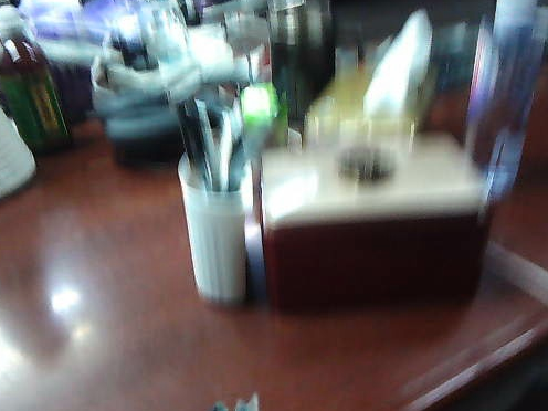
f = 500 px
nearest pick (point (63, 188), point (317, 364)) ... point (317, 364)
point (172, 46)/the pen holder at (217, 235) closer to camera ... the pen holder at (217, 235)
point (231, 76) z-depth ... 0.73 meters
